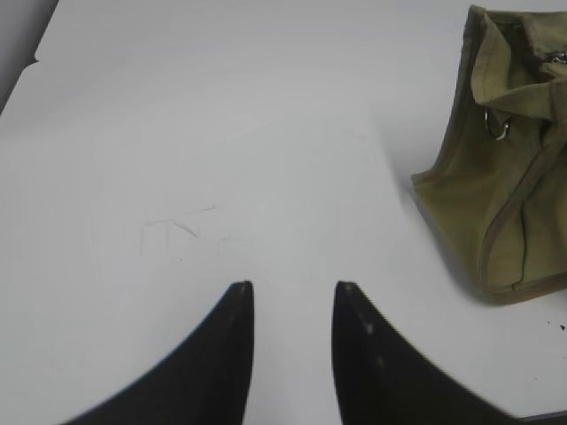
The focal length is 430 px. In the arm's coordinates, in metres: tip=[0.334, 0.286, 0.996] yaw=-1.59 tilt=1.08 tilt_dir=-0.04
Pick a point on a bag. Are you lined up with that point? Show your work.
Bag: pixel (495, 195)
Spot straight below the gripper: below the picture
Error right in the picture: about 0.152 m
Error up in the picture: about 0.157 m
Picture right, in the arm's axes = (cos(yaw), sin(yaw)) = (cos(-1.59), sin(-1.59)) = (-0.019, -1.000)
Picture up, in the arm's axes = (-sin(yaw), cos(yaw)) = (1.000, -0.019)
Move = error right * picture right + error up * picture up = 0.152 * (-0.019, -1.000) + 0.157 * (1.000, -0.019) = (0.154, -0.155) m
New position = tip + move = (0.334, 0.286) + (0.154, -0.155) = (0.488, 0.131) m
Length of the move = sqrt(0.154^2 + (-0.155)^2) = 0.218 m
Lined up (within 0.02 m)? 0.218 >= 0.02, so no
